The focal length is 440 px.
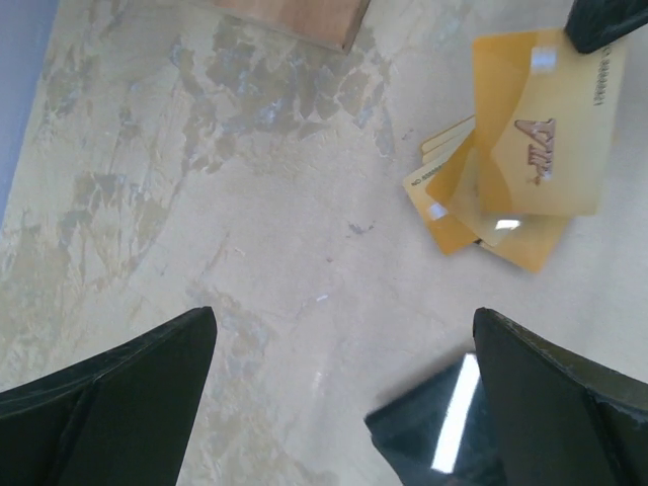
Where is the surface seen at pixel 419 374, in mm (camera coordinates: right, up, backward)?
(62, -85, -276)

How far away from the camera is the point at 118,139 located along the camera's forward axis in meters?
0.376

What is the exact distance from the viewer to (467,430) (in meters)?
0.243

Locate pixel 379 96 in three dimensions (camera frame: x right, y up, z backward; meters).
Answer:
(0.037, 0.098, -0.289)

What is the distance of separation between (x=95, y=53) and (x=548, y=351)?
424 millimetres

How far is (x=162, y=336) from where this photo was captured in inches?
4.57

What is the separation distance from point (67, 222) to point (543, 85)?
0.391 meters

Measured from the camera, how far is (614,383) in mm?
78

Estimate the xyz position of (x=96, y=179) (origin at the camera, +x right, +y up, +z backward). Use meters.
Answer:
(-0.191, 0.053, -0.386)

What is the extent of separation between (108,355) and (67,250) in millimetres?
341

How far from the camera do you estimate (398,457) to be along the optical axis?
0.260m

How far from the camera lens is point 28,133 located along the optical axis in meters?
0.419

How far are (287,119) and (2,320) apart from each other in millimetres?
335

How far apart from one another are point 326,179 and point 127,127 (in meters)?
0.185

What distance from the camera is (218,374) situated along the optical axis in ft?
1.102

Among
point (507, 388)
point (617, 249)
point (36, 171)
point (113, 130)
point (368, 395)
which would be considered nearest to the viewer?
point (507, 388)

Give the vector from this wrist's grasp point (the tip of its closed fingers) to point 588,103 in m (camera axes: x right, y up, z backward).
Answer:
(0.094, 0.078, -0.007)

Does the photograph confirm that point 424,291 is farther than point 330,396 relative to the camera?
No

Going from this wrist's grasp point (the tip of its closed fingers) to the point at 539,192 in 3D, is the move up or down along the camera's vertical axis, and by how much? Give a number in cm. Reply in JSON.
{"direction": "up", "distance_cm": 4.8}

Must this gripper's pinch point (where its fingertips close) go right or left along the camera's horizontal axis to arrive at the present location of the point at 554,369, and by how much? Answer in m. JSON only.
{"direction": "right", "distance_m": 0.042}

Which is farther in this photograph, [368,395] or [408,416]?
[368,395]

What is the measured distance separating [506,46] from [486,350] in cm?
11.3

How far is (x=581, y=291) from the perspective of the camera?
23.9 centimetres

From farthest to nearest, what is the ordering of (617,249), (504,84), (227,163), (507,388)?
(227,163) > (617,249) > (504,84) > (507,388)

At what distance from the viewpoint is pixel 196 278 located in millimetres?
345

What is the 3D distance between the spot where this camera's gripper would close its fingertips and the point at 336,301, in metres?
0.152

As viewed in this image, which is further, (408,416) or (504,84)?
(408,416)
